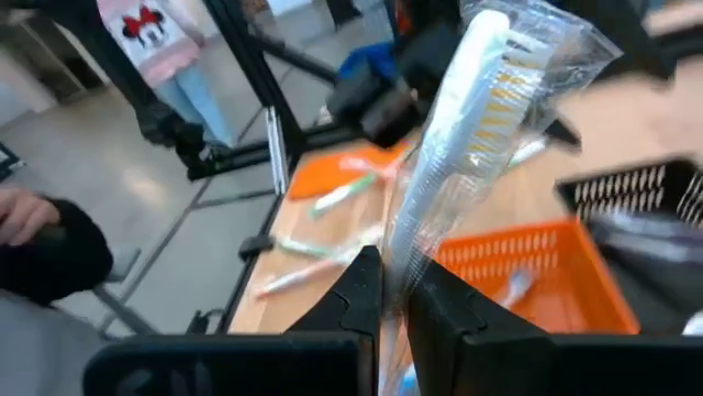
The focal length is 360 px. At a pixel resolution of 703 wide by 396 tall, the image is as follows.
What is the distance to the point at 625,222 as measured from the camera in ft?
0.996

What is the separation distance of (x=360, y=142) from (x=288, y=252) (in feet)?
0.825

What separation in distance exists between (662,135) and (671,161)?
128mm

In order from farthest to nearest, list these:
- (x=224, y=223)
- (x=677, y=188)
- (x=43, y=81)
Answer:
(x=43, y=81)
(x=224, y=223)
(x=677, y=188)

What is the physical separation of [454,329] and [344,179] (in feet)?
1.682

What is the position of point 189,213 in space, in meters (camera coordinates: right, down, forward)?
(-1.128, 0.096, 2.440)

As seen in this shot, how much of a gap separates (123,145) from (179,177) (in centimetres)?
160.3

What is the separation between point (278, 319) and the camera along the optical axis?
0.412 m

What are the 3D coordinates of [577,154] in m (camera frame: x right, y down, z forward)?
(0.276, -0.056, 0.433)

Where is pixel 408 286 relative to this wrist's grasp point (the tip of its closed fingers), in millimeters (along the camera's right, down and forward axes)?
(3, 3, -22)

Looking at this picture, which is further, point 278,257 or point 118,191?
point 118,191

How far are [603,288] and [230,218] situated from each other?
2189 millimetres

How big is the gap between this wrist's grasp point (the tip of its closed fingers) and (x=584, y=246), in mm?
245

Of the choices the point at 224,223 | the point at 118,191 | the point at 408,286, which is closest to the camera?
the point at 408,286

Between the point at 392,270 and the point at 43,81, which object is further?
the point at 43,81

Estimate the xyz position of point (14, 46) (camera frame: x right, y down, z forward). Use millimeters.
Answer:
(-4233, -1916, 4413)

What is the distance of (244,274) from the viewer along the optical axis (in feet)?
1.623

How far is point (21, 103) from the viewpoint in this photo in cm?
460.5

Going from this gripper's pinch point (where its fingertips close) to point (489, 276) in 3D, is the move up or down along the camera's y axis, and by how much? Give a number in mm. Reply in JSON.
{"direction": "down", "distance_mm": 56}

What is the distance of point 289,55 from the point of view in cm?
56.6

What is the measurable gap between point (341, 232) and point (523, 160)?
10.17 inches

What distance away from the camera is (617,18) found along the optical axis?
0.422ft

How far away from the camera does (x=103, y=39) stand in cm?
60.3

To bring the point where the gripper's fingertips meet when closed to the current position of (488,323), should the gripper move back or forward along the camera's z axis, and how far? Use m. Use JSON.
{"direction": "back", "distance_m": 0.049}

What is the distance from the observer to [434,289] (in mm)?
75

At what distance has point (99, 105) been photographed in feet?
17.379
